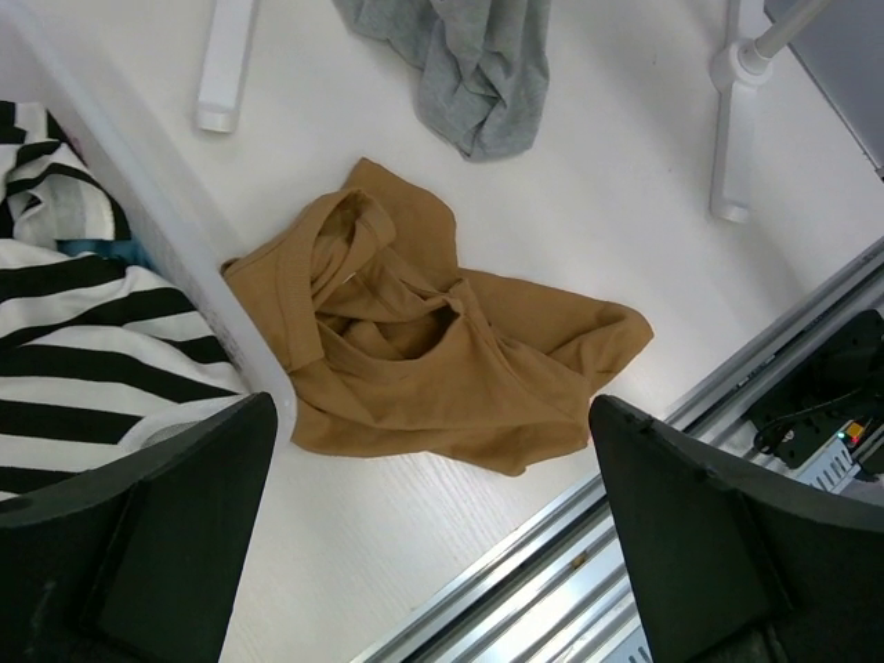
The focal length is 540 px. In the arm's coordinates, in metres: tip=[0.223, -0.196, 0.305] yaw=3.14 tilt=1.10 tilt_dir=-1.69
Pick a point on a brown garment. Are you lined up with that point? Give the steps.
Brown garment: at (409, 351)
Going straight down, the gripper lands at: (358, 437)
Error right in the image ≈ 0.035 m
Error up in the image ≈ 0.066 m
Image right, in the arm's axes = (cos(yaw), sin(yaw)) = (cos(3.14), sin(3.14)) = (-1.000, 0.002)
Image up, in the arm's axes = (-sin(yaw), cos(yaw)) = (-0.002, -1.000)
Move = error right · image right + error up · image up = 0.035 · (-1.000, 0.002) + 0.066 · (-0.002, -1.000) = (-0.035, -0.066) m
New position = tip + move = (0.223, -0.196) + (-0.035, -0.066) = (0.188, -0.262) m
Length of the move = √((-0.035)² + (-0.066)²) = 0.075 m
Lined up (within 0.02 m)? 0.075 ≥ 0.02, so no
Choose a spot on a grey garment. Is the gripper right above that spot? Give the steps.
Grey garment: at (479, 49)
Going straight down, the gripper lands at: (358, 437)
Error right in the image ≈ 0.079 m
Error up in the image ≈ 0.312 m
Image right, in the arm's axes = (cos(yaw), sin(yaw)) = (cos(3.14), sin(3.14)) = (-1.000, 0.002)
Image up, in the arm's axes = (-sin(yaw), cos(yaw)) = (-0.002, -1.000)
Move = error right · image right + error up · image up = 0.079 · (-1.000, 0.002) + 0.312 · (-0.002, -1.000) = (-0.080, -0.312) m
New position = tip + move = (0.223, -0.196) + (-0.080, -0.312) = (0.143, -0.508) m
Length of the move = √((-0.080)² + (-0.312)²) = 0.322 m
Lined up (within 0.02 m)? 0.322 ≥ 0.02, so no
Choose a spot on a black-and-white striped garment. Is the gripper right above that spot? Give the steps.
Black-and-white striped garment: at (112, 359)
Going straight down, the gripper lands at: (358, 437)
Error right in the image ≈ -0.155 m
Error up in the image ≈ 0.041 m
Image right, in the arm's axes = (cos(yaw), sin(yaw)) = (cos(3.14), sin(3.14)) = (-1.000, 0.002)
Image up, in the arm's axes = (-sin(yaw), cos(yaw)) = (-0.002, -1.000)
Move = error right · image right + error up · image up = -0.155 · (-1.000, 0.002) + 0.041 · (-0.002, -1.000) = (0.155, -0.041) m
New position = tip + move = (0.223, -0.196) + (0.155, -0.041) = (0.378, -0.237) m
Length of the move = √(0.155² + (-0.041)²) = 0.160 m
Lined up (within 0.02 m)? 0.160 ≥ 0.02, so no
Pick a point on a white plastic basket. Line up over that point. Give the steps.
White plastic basket: at (35, 75)
Going straight down, the gripper lands at: (358, 437)
Error right in the image ≈ -0.223 m
Error up in the image ≈ 0.224 m
Image right, in the arm's axes = (cos(yaw), sin(yaw)) = (cos(3.14), sin(3.14)) = (-1.000, 0.002)
Image up, in the arm's axes = (-sin(yaw), cos(yaw)) = (-0.002, -1.000)
Move = error right · image right + error up · image up = -0.223 · (-1.000, 0.002) + 0.224 · (-0.002, -1.000) = (0.223, -0.224) m
New position = tip + move = (0.223, -0.196) + (0.223, -0.224) = (0.446, -0.420) m
Length of the move = √(0.223² + (-0.224)²) = 0.316 m
Lined up before the move (within 0.02 m)? 0.316 ≥ 0.02, so no
